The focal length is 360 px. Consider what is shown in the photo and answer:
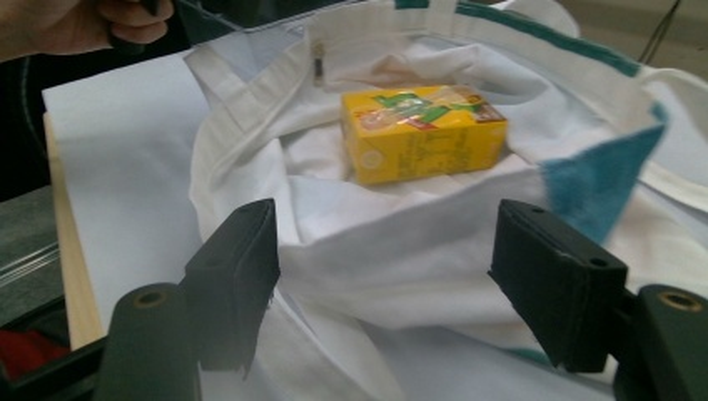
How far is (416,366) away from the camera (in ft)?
0.569

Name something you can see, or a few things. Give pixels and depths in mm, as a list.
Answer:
- carton [421, 132]: 241 mm

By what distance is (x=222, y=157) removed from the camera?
0.275 metres

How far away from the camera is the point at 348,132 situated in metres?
0.269

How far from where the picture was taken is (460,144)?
0.827ft

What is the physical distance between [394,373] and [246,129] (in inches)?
8.20

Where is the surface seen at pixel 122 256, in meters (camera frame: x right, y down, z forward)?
(-0.156, 0.038, 0.245)

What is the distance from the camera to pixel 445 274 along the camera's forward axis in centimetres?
15.9

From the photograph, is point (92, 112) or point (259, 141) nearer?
point (259, 141)

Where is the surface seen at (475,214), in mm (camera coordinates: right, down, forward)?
(49, 6, 147)

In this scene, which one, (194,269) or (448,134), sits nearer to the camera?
(194,269)

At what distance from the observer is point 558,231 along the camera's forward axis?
8.1cm

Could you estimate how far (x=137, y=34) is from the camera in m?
0.291

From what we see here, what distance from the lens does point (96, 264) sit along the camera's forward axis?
241 mm

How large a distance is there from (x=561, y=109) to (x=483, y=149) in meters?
0.055

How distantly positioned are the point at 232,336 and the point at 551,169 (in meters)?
0.124

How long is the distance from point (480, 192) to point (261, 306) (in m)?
0.095

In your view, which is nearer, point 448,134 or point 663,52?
point 448,134
